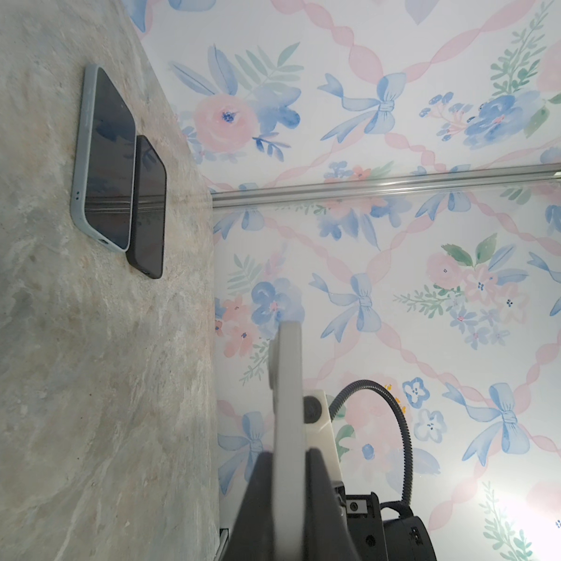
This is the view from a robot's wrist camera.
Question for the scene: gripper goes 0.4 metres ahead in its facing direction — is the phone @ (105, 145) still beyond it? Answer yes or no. No
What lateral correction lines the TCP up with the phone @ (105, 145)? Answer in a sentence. Seen from the wrist camera, the phone @ (105, 145) is offset from the fingertips by 6.3 inches left.
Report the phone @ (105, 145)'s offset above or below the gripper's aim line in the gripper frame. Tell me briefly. The gripper should go 2.7 inches up.
